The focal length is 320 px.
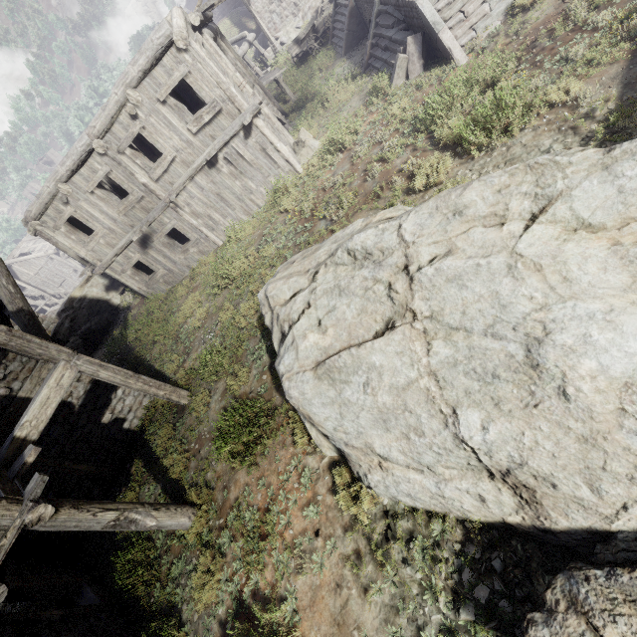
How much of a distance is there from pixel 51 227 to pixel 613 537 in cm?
1725

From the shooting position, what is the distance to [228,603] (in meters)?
5.38

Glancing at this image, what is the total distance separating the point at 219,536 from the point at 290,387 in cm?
374

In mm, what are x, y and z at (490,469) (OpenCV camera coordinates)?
(1857, 1631, 3445)

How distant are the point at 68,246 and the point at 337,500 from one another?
14544 mm

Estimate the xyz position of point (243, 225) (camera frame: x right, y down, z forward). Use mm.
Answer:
(-3006, -3723, 12742)

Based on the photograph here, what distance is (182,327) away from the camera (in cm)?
1195

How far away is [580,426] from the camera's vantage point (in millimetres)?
2814

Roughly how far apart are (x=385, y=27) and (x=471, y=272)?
13.4 meters

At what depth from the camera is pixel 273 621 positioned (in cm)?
479

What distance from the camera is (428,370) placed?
12.2ft

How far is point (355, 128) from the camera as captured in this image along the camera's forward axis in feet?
36.5

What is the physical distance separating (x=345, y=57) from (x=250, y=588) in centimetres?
2109

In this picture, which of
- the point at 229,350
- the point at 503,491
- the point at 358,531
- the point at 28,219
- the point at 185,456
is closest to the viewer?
the point at 503,491

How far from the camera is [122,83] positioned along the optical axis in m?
9.73

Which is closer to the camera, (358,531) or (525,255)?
(525,255)

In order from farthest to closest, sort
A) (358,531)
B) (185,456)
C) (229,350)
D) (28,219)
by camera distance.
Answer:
1. (28,219)
2. (229,350)
3. (185,456)
4. (358,531)

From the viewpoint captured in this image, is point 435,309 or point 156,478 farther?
point 156,478

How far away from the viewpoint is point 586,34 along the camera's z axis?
268 inches

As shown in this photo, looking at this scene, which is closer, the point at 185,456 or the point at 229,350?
the point at 185,456

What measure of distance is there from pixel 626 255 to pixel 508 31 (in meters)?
9.67

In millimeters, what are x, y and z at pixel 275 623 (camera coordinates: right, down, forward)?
(-641, 4516, 4715)

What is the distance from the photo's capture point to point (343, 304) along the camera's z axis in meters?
4.63
